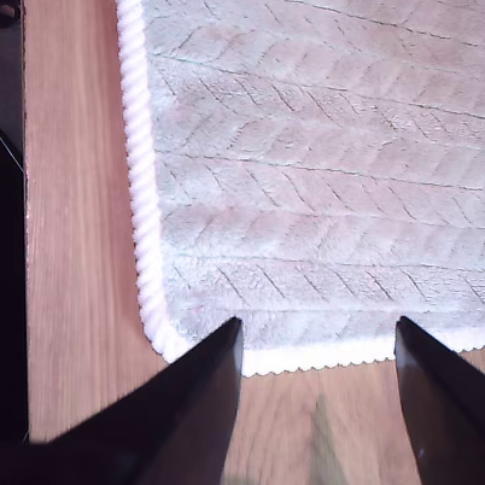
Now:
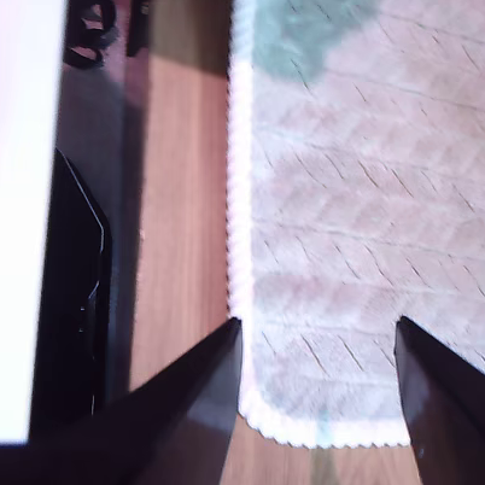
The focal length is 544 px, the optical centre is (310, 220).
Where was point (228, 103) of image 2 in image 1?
[117, 29]
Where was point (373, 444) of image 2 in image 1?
[299, 369]
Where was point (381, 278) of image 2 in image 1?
[301, 204]
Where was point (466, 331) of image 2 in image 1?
[391, 251]
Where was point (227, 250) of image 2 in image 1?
[129, 184]
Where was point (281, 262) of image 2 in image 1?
[191, 194]
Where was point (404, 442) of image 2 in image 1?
[331, 364]
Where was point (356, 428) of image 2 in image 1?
[281, 354]
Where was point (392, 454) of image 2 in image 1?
[319, 376]
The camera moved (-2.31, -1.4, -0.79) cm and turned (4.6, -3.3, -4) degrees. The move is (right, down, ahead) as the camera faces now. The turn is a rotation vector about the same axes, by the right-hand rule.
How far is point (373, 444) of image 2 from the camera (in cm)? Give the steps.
Same point in image 1: (299, 369)
Lens distortion: small
With the camera's turn undone = (299, 369) rotated by (-4.6, 3.3, 4) degrees = (318, 417)
Parallax in x = 318 - 373 = -55 px
Pixels from centre = 318 - 310 = 8 px
Depth = (focal length × move right - pixels from centre × move ahead) / parallax = (544 × (-2.31) - 8 × (-0.79)) / (-55) = (-1256.64 - (-6.32)) / (-55) = -1250.32 / (-55) = 22.7 cm
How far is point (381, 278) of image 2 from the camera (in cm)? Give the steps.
Same point in image 1: (301, 204)
Lens distortion: small
With the camera's turn undone = (301, 204) rotated by (-4.6, 3.3, 4) degrees = (332, 248)
Parallax in x = 332 - 381 = -49 px
Pixels from centre = 332 - 310 = 22 px
Depth = (focal length × move right - pixels from centre × move ahead) / parallax = (544 × (-2.31) - 22 × (-0.79)) / (-49) = (-1256.64 - (-17.38)) / (-49) = -1239.26 / (-49) = 25.3 cm
